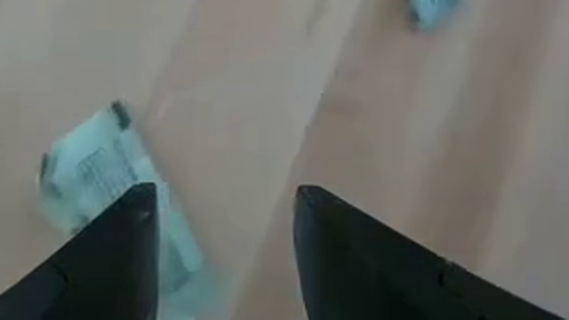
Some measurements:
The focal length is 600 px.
Point (110, 80) or point (79, 306), farther from camera? -> point (110, 80)
Please estimate how far point (140, 23) lies from point (238, 209). I need it in centimeters. Just the number. -> 5.6
Looking at this photo, is point (354, 274) or point (140, 23) farther from where the picture was taken? -> point (140, 23)
How far does point (110, 257) lie from the point of view of this shot? I need it in centimeters. Just the number. -> 7.4
